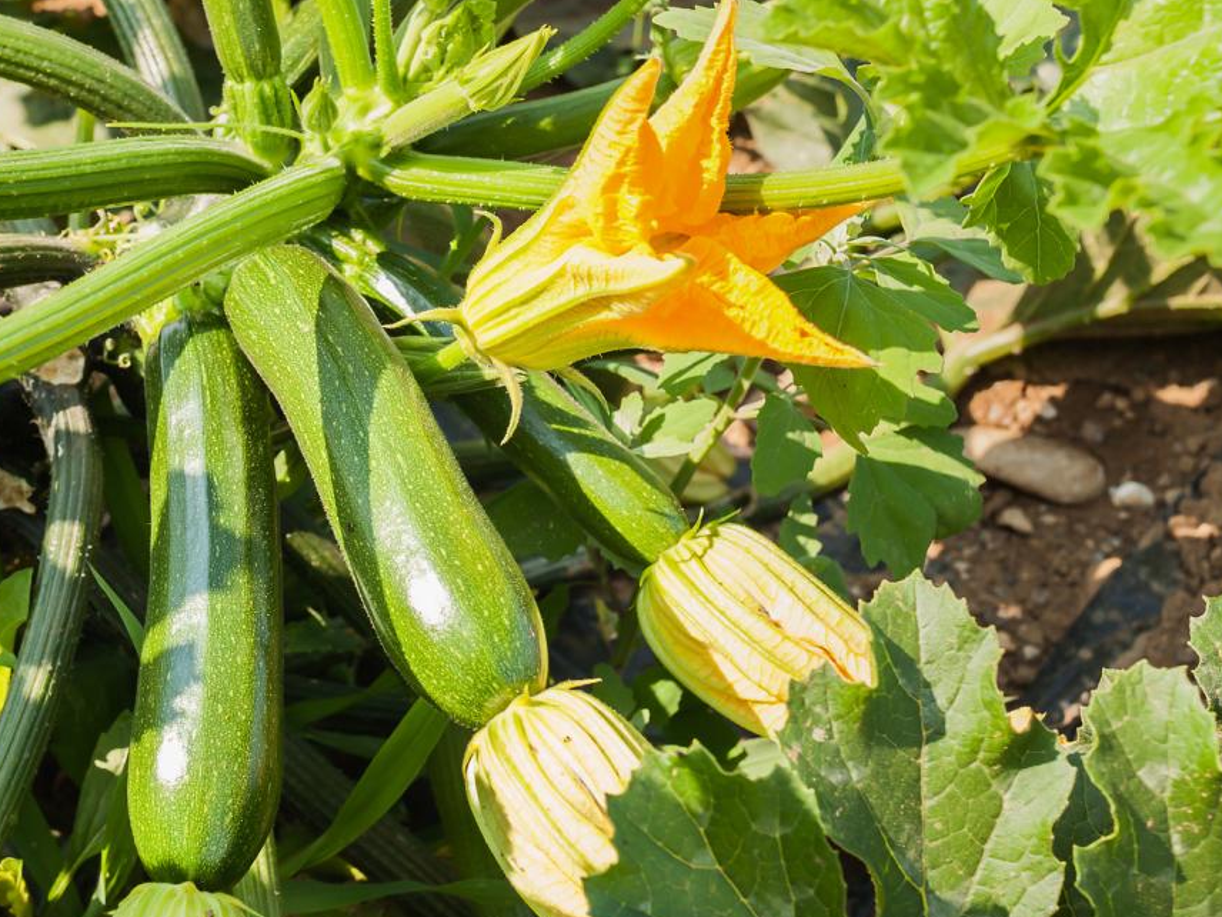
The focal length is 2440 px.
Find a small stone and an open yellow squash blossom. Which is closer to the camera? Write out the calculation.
Small stone: at (1035, 464), depth: about 95.4 cm
Open yellow squash blossom: at (650, 243), depth: about 61.7 cm
Compare the depths: 61.7 < 95.4
Answer: open yellow squash blossom
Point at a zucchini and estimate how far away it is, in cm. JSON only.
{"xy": [207, 619], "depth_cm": 67.0}
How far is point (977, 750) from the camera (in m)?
0.635
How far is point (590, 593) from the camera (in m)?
0.959
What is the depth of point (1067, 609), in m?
0.921
